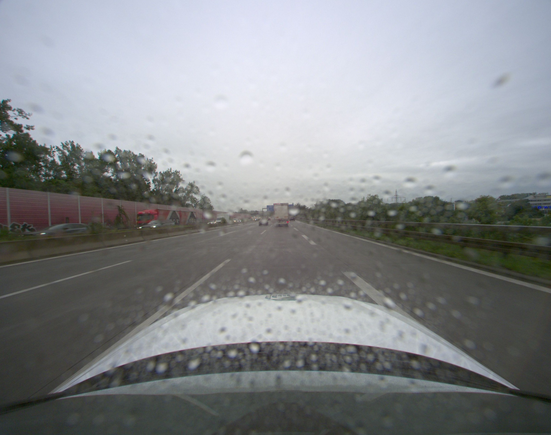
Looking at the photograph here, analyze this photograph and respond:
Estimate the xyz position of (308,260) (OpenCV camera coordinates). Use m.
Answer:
(1.02, 1.52, 7.11)

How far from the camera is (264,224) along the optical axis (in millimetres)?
40680

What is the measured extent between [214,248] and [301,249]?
4.57 meters

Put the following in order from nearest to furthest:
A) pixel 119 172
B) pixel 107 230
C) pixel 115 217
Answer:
pixel 107 230
pixel 115 217
pixel 119 172

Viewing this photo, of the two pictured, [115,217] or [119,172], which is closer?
[115,217]

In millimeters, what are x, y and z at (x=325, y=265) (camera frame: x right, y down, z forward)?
(1439, 1519, 6414)

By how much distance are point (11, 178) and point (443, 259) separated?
54399 mm

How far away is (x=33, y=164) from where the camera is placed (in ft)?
154

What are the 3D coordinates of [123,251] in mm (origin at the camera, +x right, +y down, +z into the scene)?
(-7705, 1739, 10196)

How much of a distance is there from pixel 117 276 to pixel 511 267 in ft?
34.1

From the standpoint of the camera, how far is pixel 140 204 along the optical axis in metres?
45.4

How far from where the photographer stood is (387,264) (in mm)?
6322

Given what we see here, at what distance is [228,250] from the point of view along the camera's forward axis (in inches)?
381

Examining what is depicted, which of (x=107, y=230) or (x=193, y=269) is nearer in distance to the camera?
(x=193, y=269)

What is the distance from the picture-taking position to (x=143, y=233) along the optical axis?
1604 cm

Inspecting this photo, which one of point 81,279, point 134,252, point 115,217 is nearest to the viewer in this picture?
point 81,279

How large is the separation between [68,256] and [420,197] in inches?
1243

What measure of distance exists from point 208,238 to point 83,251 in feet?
24.4

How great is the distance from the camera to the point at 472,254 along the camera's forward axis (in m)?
6.59

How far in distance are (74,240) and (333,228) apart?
2073 cm

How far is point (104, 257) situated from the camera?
8732mm

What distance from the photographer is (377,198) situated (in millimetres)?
25055

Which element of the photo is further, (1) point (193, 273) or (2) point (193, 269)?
(2) point (193, 269)
